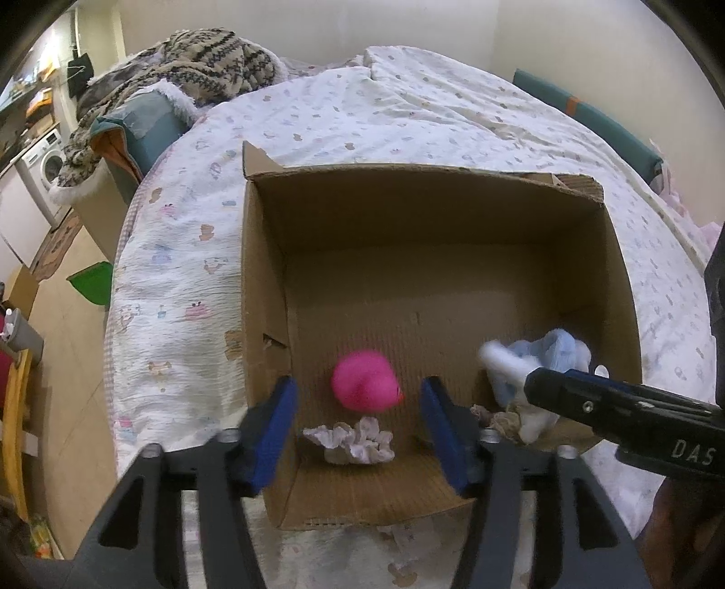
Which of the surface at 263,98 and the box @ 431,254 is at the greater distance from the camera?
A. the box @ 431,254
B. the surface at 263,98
B. the surface at 263,98

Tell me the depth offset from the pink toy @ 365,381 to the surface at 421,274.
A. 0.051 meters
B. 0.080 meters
A. 0.051 meters

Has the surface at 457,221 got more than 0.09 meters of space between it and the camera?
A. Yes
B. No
A. Yes

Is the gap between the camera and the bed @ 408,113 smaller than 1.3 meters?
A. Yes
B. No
A. Yes

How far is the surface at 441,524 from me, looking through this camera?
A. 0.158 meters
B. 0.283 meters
A. 0.158 meters

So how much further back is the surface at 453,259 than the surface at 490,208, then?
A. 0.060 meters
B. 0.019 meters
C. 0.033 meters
A. 0.060 meters

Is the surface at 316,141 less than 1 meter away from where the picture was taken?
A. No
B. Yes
B. Yes

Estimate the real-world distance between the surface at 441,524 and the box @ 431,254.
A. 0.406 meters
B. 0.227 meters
B. 0.227 meters

